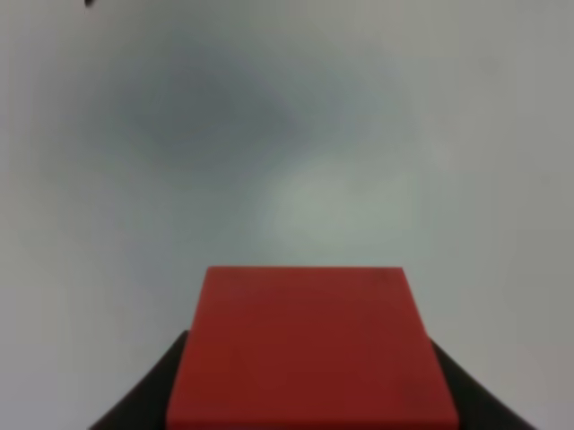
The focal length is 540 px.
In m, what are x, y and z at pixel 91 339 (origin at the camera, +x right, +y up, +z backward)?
(-0.102, -0.062, -0.278)

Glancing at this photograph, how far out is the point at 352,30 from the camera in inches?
9.70

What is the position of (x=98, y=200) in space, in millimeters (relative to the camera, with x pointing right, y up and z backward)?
(-92, 9, -259)

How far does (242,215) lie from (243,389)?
0.608 feet

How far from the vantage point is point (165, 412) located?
0.086 m

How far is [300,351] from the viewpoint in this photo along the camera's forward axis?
91 millimetres

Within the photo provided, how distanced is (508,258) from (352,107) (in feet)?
0.371

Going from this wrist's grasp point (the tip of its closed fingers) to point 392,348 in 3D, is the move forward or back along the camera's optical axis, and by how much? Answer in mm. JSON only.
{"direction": "back", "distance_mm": 28}

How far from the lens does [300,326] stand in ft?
0.319

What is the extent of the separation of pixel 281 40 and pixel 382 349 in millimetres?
184

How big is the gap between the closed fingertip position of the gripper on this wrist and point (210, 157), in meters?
0.152

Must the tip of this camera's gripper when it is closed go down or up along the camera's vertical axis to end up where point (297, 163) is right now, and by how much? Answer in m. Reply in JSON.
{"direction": "up", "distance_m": 0.057}

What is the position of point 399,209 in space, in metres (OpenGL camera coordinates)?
(0.054, 0.005, -0.271)

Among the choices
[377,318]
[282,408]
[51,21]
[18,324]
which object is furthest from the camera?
[18,324]

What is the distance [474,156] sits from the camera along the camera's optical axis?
26.7 cm

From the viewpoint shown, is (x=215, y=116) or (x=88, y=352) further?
(x=88, y=352)

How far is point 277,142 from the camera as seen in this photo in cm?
25.8

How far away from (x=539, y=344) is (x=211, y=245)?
7.23 inches

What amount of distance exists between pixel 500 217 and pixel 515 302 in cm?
4.8

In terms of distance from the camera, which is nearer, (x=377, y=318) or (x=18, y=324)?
(x=377, y=318)

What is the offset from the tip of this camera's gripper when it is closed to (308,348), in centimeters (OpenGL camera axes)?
(-0.1, 0.8, 3.2)

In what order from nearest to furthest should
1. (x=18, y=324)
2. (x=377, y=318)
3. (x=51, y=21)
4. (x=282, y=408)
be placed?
(x=282, y=408) → (x=377, y=318) → (x=51, y=21) → (x=18, y=324)

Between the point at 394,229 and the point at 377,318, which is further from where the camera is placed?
the point at 394,229

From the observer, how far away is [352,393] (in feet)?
0.275

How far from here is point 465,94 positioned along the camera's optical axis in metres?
0.258

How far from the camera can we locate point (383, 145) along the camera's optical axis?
26.2cm

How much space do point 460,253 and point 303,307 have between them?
0.196 meters
